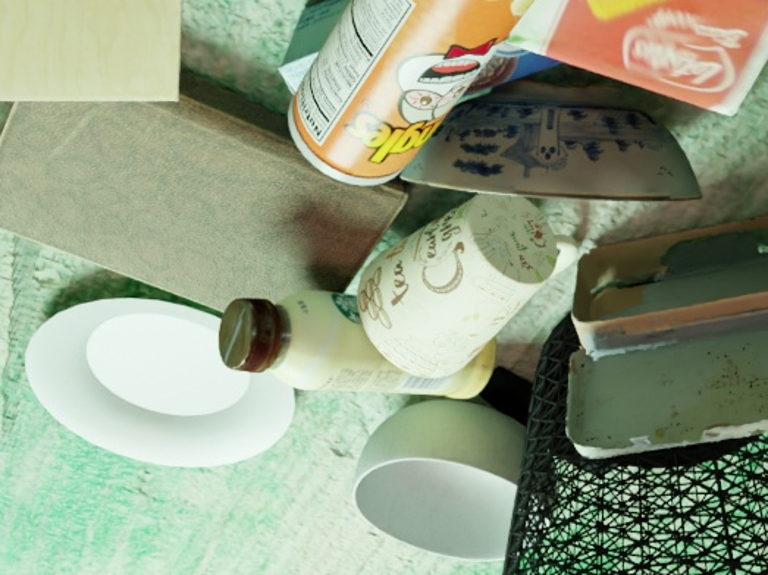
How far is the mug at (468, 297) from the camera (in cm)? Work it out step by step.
Edges: (377, 349), (532, 201)
True span ≈ 12.1 cm
Apparent span = √((532 - 377)² + (349 - 201)²) = 214 px
Focal length ≈ 1350 px
Depth = focal length × true span / apparent span = 1350 × 12.1 / 214 = 76.3 cm
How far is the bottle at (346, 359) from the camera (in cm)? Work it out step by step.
Edges: (218, 332), (496, 350)
True span ≈ 16.1 cm
Apparent span = √((496 - 218)² + (350 - 332)²) = 279 px
Depth = focal length × true span / apparent span = 1350 × 16.1 / 279 = 77.9 cm
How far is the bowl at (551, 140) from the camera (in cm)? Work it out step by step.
Edges: (402, 170), (701, 195)
True span ≈ 15.1 cm
Apparent span = √((701 - 402)² + (195 - 170)²) = 300 px
Depth = focal length × true span / apparent span = 1350 × 15.1 / 300 = 68.0 cm
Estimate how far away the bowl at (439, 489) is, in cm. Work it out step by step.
Edges: (354, 479), (519, 479)
True span ≈ 10.9 cm
Apparent span = 519 - 354 = 165 px
Depth = focal length × true span / apparent span = 1350 × 10.9 / 165 = 89.2 cm
